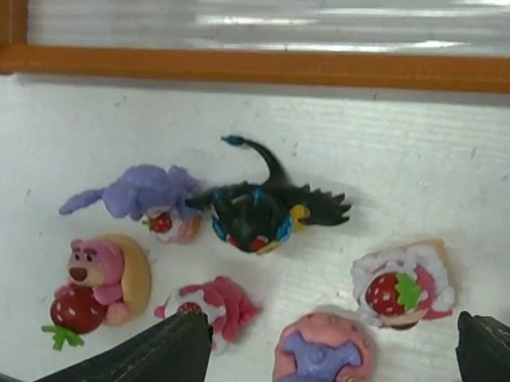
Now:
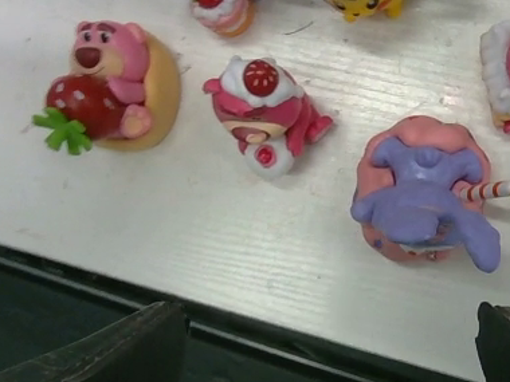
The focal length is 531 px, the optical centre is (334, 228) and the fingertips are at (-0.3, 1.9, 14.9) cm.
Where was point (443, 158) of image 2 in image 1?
[328, 354]
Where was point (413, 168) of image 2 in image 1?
[307, 363]
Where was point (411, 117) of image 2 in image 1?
[310, 314]
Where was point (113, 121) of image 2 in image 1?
[98, 320]
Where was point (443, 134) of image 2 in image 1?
[330, 333]
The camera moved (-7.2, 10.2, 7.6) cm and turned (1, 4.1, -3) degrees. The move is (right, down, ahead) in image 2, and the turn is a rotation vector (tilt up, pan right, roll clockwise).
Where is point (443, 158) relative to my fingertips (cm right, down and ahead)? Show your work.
Same point in image 1: (328, 354)
Lens distortion: small
Corrected for the turn = (328, 354) rotated by (-1, -4.1, 3) degrees = (283, 363)
Disparity in y = 363 − 158 = 205 px
Pixels from centre = 363 − 228 = 135 px
Depth = (focal length × move down − pixels from centre × move ahead) / disparity = (531 × 10.2 − 135 × 7.6) / 205 = (5416.2 − 1026) / 205 = 4390.2 / 205 = 21.4 cm
Right of the camera = (x − centre x) × depth / focal length = (443 − 334) × 21.4 / 531 = 4.4 cm
Down from the camera = (y − centre y) × depth / focal length = (158 − 228) × 21.4 / 531 = -2.8 cm
Offset = (right, down, depth) − fingertips = (4.4, -2.8, 21.4) − (-0.3, 1.9, 14.9) = (4.7, -4.7, 6.5) cm
Is that point where the fingertips would close? no
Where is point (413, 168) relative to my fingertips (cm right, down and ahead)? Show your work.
Same point in image 1: (307, 363)
Lens distortion: small
Corrected for the turn = (307, 363) rotated by (-1, -4.1, 3) degrees = (261, 371)
Disparity in y = 371 − 168 = 203 px
Pixels from centre = 371 − 228 = 143 px
Depth = (focal length × move down − pixels from centre × move ahead) / disparity = (531 × 10.2 − 143 × 7.6) / 203 = (5416.2 − 1086.8) / 203 = 4329.4 / 203 = 21.3 cm
Right of the camera = (x − centre x) × depth / focal length = (413 − 334) × 21.3 / 531 = 3.2 cm
Down from the camera = (y − centre y) × depth / focal length = (168 − 228) × 21.3 / 531 = -2.4 cm
Offset = (right, down, depth) − fingertips = (3.2, -2.4, 21.3) − (-0.3, 1.9, 14.9) = (3.5, -4.3, 6.4) cm
Is that point where the fingertips would close? no
